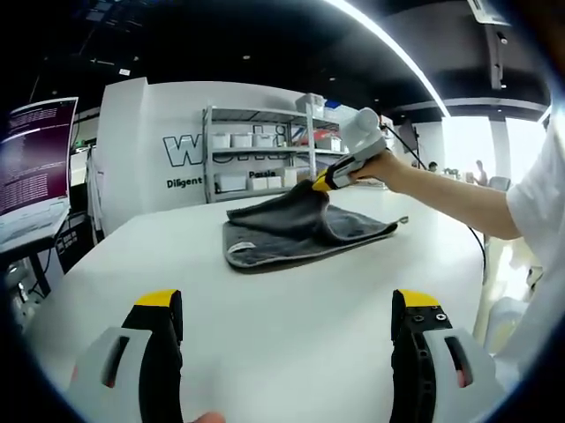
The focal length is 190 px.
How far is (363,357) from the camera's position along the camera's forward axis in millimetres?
100

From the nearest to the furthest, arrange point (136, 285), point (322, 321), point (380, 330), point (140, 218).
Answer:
point (380, 330)
point (322, 321)
point (136, 285)
point (140, 218)

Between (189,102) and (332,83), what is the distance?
2655 mm

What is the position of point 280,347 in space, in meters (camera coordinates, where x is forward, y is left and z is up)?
(0.123, 0.004, -0.111)

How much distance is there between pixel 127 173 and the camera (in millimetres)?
1823

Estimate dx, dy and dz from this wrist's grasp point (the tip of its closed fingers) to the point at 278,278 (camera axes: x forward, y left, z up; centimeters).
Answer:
(11.3, 0.6, -3.8)

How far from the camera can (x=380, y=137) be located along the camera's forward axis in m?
0.26

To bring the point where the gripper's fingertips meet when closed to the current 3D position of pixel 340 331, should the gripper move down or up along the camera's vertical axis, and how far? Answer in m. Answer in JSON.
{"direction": "down", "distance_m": 0.055}

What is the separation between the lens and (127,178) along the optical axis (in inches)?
72.09

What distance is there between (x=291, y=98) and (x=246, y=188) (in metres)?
2.03

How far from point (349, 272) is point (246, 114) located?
265.5 centimetres

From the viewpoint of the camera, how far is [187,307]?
0.557 feet

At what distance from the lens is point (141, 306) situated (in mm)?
68

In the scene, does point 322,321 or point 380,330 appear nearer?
point 380,330

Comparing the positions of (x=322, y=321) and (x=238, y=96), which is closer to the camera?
(x=322, y=321)

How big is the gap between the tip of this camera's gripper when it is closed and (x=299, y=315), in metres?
0.07

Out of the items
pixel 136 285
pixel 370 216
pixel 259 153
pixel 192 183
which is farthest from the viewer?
pixel 259 153

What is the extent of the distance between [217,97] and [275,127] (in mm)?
1148

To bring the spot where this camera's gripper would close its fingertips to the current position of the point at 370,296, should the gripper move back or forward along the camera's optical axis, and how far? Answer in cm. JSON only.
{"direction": "forward", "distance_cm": 5.2}

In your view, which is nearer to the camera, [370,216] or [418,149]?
[370,216]

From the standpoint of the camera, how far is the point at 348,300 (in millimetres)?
176

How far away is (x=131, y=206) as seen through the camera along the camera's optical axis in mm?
1907

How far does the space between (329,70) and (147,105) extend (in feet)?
9.97

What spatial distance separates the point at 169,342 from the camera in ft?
0.20

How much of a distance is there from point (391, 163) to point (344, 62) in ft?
10.82

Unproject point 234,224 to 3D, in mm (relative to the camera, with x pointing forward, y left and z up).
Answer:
(512, 142, -36)

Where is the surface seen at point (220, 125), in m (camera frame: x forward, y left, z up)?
(2.519, 0.987, 1.311)
